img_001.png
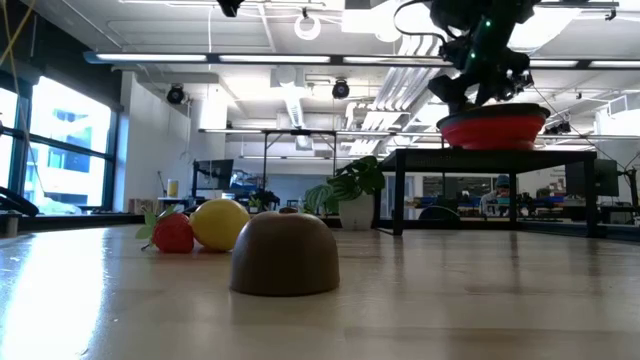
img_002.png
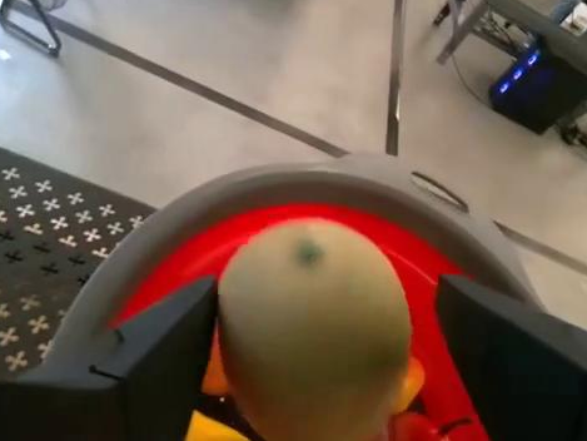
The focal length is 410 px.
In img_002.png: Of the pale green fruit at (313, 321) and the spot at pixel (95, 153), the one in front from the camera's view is the pale green fruit at (313, 321).
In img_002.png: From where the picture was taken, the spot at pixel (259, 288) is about 0.09 m away.
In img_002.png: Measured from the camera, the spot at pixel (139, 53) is 1.76 m away.
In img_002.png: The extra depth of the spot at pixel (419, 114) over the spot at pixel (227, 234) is 2.36 m.
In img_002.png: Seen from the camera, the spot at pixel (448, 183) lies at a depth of 2.23 m.
